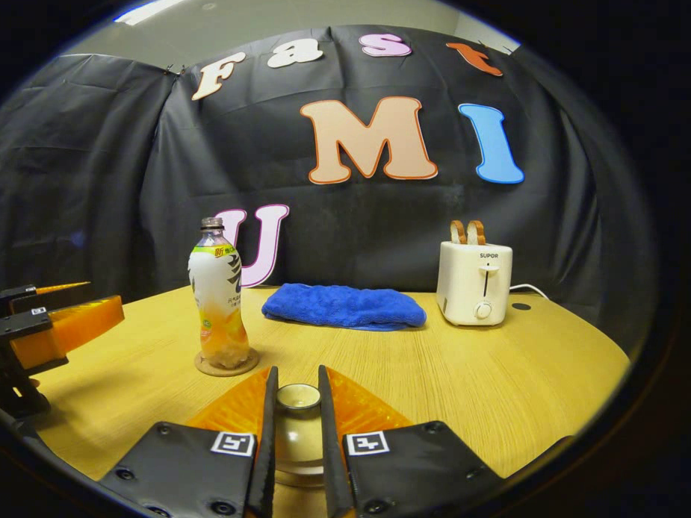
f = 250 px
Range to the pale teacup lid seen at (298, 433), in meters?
approximately 0.082 m
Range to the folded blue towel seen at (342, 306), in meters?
approximately 0.487 m
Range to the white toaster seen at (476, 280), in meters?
approximately 0.391 m
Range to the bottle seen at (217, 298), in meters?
approximately 0.234 m
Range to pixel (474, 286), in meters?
approximately 0.392 m
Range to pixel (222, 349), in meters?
approximately 0.244 m
